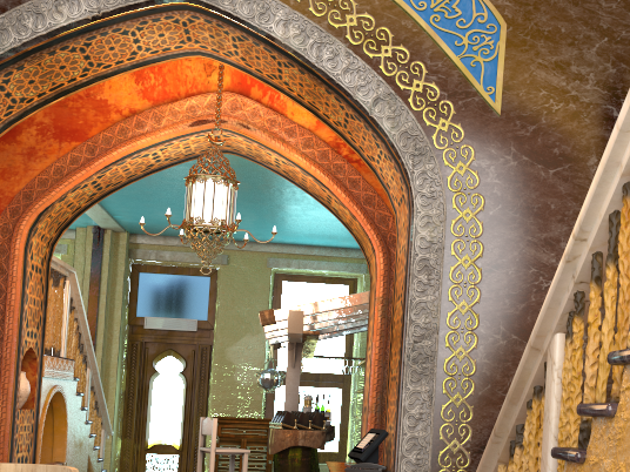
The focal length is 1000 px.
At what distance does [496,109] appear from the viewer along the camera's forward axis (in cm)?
760

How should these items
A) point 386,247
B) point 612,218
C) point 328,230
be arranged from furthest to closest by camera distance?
point 328,230
point 386,247
point 612,218

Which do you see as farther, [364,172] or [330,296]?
[330,296]

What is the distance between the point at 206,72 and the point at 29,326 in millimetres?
3209

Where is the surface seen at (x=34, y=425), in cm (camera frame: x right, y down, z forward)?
(-303, 210, 1126)

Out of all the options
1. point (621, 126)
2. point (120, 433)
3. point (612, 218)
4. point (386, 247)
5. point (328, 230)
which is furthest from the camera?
point (120, 433)

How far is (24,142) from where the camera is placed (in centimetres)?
1080

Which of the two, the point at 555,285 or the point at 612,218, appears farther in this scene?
the point at 555,285

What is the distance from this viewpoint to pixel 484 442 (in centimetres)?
721

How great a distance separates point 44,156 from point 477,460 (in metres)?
5.85

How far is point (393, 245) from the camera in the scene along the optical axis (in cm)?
1067

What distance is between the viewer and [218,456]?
17.3 m

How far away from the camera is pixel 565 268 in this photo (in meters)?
4.42

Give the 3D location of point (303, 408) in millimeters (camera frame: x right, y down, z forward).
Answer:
(-153, 2559, 14875)

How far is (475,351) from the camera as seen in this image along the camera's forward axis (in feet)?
24.0

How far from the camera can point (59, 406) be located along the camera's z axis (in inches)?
497

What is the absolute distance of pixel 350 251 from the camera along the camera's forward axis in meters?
18.5

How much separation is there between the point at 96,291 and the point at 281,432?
7.13m

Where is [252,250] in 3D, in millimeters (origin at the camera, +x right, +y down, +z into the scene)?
(-1127, 291, 18447)

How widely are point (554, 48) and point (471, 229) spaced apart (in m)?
1.53

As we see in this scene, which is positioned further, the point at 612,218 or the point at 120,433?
the point at 120,433

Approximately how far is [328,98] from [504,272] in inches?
76.8

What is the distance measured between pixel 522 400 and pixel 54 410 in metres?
8.66
